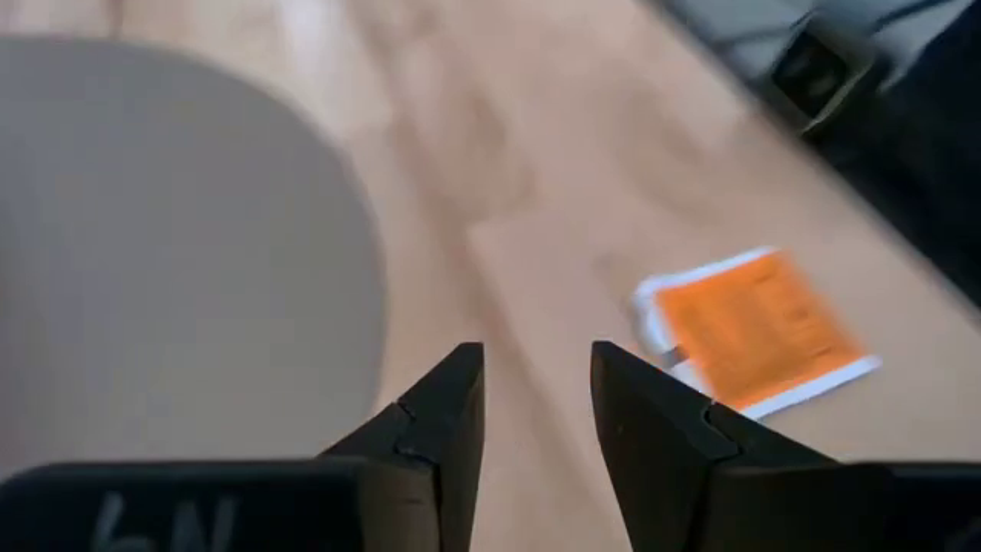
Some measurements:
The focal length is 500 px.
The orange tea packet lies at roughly 21 cm from the camera.
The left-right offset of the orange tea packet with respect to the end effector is 9 cm to the right.
